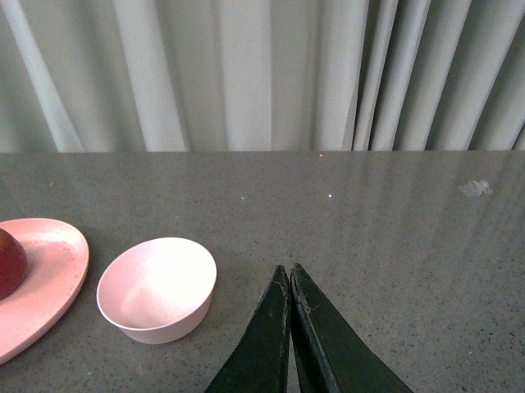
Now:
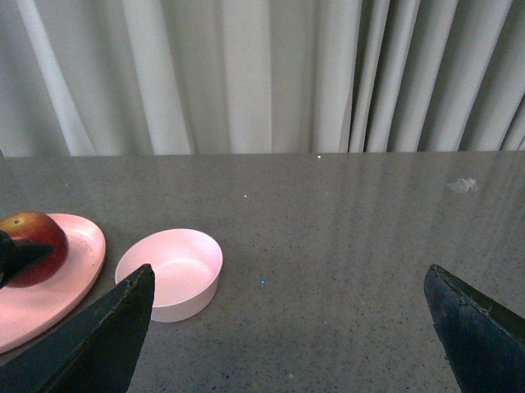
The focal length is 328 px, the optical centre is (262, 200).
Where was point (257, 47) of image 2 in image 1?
[257, 37]
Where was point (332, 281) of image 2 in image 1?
[336, 296]
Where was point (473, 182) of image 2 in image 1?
[486, 184]
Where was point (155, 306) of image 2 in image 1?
[140, 330]
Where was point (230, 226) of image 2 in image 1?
[226, 232]
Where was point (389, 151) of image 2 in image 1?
[395, 148]
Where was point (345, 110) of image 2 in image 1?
[350, 106]
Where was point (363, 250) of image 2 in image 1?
[370, 261]
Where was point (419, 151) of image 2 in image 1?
[427, 149]
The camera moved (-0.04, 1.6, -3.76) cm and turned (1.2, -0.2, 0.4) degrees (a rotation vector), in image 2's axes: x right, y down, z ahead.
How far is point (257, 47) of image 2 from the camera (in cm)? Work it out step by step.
In image 1: (257, 37)
Lens distortion: small
Corrected for the turn = (257, 37) rotated by (-1.2, 0.2, -0.4) degrees = (257, 46)
Parallax in y = 46 - 47 = -1 px, too small to triangulate
Depth by eye ≈ 59.8 cm
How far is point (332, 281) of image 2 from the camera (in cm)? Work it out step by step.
In image 1: (336, 296)
Lens distortion: small
Corrected for the turn = (336, 296) rotated by (-1.2, 0.2, -0.4) degrees = (338, 303)
Parallax in y = 303 - 281 = 22 px
Pixels from centre = 303 - 200 = 103 px
Depth = (focal length * move down - pixels from centre * move ahead) / parallax = (328 * 1.6 - 103 * (-3.76)) / 22 = (524.8 - (-387.28)) / 22 = 912.08 / 22 = 41.5 cm
